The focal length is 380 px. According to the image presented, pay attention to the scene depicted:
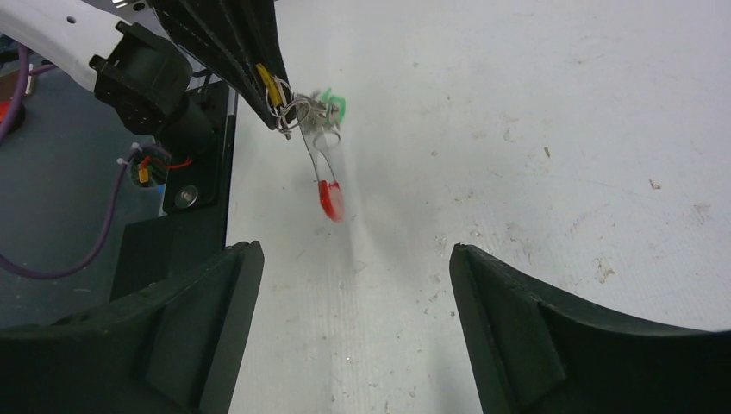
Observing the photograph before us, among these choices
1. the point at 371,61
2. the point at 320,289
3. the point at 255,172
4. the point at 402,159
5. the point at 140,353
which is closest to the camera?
the point at 140,353

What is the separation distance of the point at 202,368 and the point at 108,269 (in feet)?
1.388

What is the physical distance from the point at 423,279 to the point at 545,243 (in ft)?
0.363

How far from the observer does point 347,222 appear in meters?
0.383

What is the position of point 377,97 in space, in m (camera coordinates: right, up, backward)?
(0.018, 0.132, -0.454)

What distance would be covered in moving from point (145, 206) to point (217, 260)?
1.340 ft

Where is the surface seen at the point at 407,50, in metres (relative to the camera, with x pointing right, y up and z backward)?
(0.057, 0.200, -0.478)

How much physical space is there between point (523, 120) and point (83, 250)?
532mm

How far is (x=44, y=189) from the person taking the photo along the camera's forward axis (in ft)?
1.720

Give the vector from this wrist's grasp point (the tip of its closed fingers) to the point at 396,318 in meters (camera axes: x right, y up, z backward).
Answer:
(0.032, -0.080, -0.178)

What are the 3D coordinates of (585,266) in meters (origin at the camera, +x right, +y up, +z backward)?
(0.186, -0.050, -0.310)

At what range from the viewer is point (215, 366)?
3.93 inches

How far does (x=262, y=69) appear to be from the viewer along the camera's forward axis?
0.597 ft

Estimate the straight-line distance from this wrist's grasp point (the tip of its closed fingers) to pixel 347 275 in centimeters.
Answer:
21.4

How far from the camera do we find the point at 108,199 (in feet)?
1.582

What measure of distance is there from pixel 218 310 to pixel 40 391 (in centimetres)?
5.3

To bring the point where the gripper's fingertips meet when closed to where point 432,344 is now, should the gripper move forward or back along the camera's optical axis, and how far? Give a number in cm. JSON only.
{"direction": "forward", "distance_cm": 16.2}

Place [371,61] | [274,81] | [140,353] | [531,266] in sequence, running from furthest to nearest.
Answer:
[371,61] → [531,266] → [274,81] → [140,353]

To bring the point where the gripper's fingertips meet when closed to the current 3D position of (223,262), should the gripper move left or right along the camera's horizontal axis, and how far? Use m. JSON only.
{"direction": "left", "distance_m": 0.039}

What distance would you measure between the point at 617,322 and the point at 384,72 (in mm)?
443

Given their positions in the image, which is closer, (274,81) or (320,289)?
(274,81)

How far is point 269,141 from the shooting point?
463mm

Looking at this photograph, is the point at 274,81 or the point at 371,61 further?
the point at 371,61

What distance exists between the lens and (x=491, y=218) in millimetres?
349

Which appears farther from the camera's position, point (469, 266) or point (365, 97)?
point (365, 97)

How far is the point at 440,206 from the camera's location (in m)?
0.367

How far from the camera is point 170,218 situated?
440 millimetres
